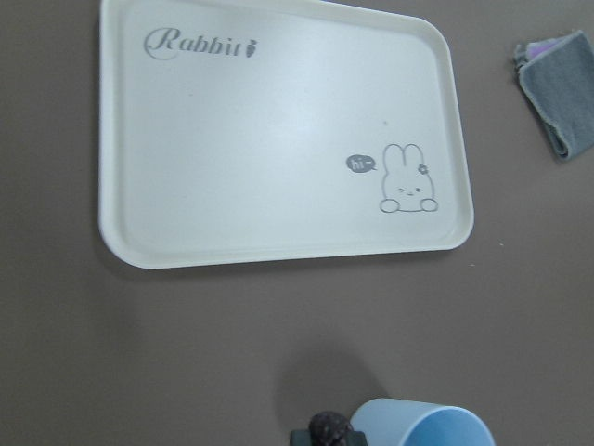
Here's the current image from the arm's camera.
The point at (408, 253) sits 373 mm from the camera.
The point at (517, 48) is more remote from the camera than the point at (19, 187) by 182 mm.
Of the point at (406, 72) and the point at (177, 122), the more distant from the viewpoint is the point at (406, 72).
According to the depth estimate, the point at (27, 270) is 271 mm from the camera.
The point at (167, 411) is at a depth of 284 mm.
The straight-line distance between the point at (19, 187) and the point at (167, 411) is 174 mm.
